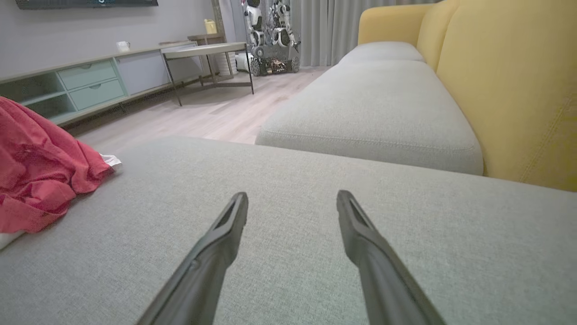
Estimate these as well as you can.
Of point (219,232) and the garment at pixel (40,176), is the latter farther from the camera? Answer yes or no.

yes

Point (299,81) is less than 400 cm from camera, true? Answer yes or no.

yes

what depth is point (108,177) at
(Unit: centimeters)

38.0 cm

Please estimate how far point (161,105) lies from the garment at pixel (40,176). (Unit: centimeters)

227.9 cm

